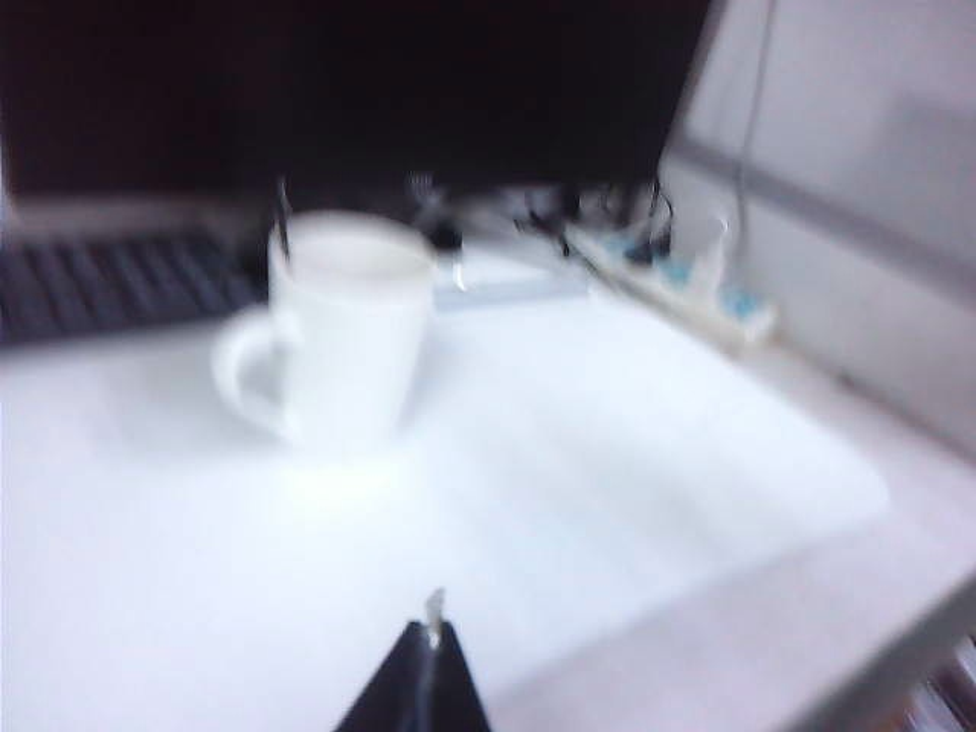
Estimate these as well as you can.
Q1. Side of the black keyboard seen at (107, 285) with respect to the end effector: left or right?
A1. left

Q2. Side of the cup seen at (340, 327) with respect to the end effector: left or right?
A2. left

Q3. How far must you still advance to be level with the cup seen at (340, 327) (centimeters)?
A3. 23.9 centimeters

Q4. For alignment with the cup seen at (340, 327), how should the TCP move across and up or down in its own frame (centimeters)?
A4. left: 7.1 centimeters and down: 6.7 centimeters

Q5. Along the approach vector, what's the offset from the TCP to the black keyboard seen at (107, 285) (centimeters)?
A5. 34.2 centimeters

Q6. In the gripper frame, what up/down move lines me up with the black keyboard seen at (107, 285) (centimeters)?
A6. down: 8.8 centimeters

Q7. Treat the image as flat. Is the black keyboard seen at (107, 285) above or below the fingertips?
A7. above

